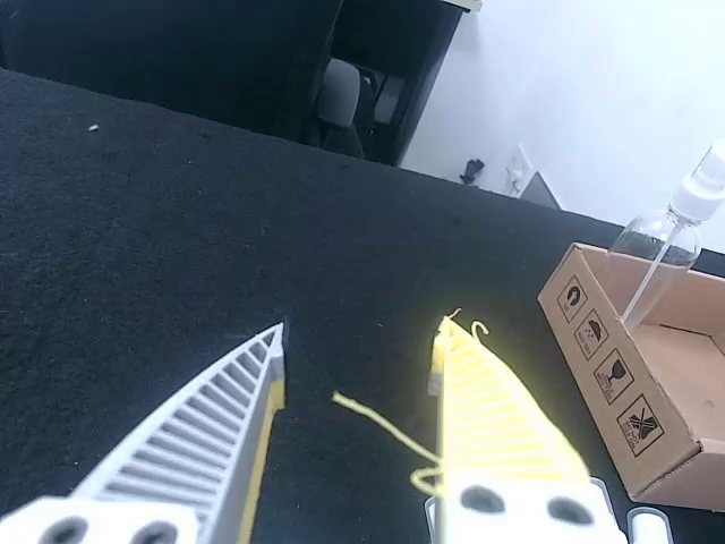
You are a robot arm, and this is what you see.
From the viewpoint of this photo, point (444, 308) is 379 millimeters away.
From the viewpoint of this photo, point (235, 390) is 102 millimeters away.
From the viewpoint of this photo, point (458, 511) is 73 millimeters away.
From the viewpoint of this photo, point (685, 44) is 1098 millimeters away.
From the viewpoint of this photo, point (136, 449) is 83 millimeters away.
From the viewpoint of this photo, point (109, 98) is 518 millimeters away.
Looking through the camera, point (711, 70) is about 1026 millimeters away.
